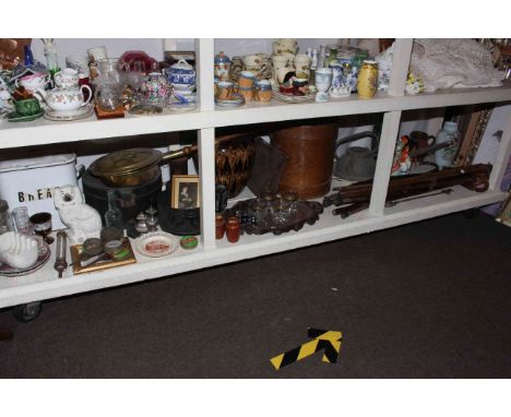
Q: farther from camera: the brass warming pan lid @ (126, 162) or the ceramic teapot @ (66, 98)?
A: The brass warming pan lid.
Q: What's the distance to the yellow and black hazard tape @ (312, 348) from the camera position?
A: ~2.64 metres.
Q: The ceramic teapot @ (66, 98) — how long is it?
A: ~0.19 metres.
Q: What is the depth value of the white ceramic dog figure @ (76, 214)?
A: ~2.77 metres.
